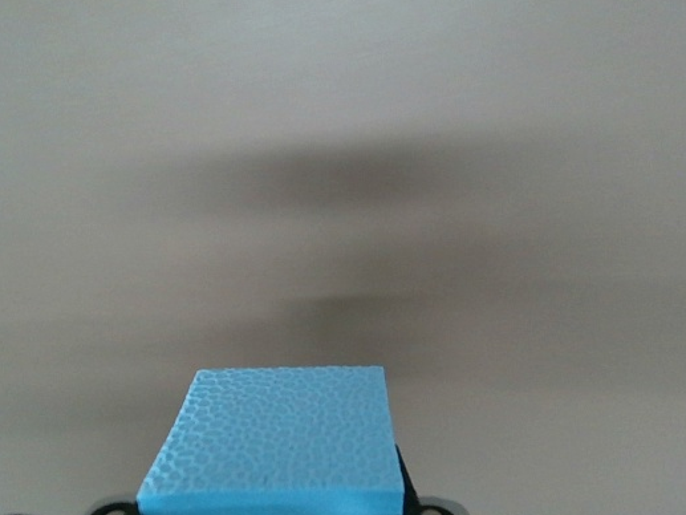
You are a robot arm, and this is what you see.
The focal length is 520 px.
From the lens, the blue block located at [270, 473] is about 4.7 in away.
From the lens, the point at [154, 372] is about 11.0 in away.
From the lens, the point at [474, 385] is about 10.9 in away.
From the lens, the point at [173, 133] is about 9.3 in away.
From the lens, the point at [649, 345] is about 10.6 in away.
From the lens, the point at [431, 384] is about 10.9 in away.
